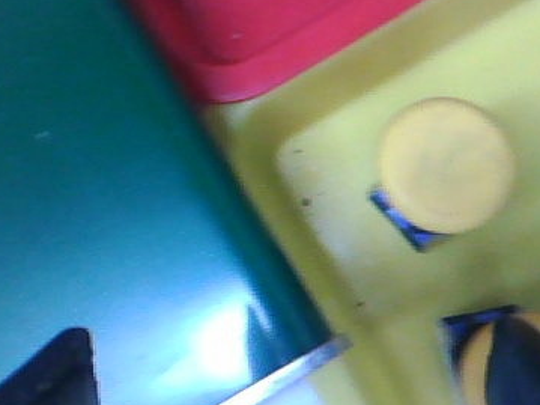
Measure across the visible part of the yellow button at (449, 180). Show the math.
Actual span: about 3.8 cm
Endpoints: (392, 119), (487, 220)
Apparent span = sqrt((487 - 392)^2 + (220 - 119)^2) = 139 px
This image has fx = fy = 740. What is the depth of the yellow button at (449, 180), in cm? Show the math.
Depth = focal length * actual span / apparent span = 740 * 3.8 / 139 = 20.2 cm
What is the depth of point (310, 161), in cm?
28.8
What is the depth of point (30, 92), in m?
0.229
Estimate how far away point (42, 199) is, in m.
0.224
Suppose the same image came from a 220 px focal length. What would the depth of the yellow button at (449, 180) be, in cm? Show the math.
Depth = focal length * actual span / apparent span = 220 * 3.8 / 139 = 6.0 cm
